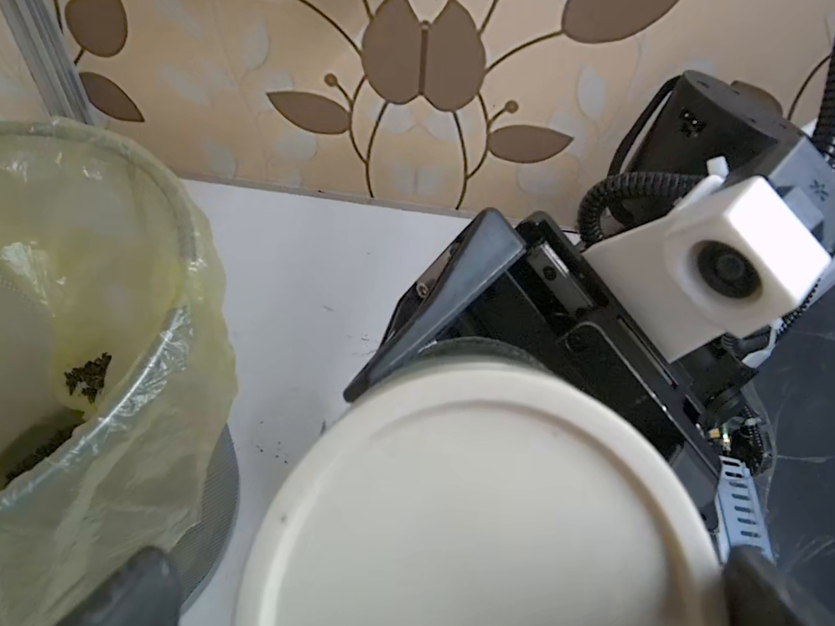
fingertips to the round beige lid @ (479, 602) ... 0.7 cm
